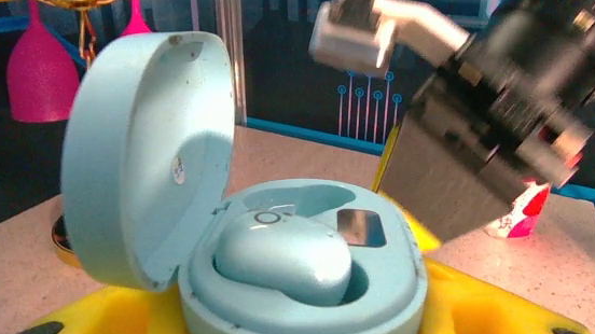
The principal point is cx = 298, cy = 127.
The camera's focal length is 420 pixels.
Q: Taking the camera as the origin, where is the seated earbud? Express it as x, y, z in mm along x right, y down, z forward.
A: (-1, 17, 58)
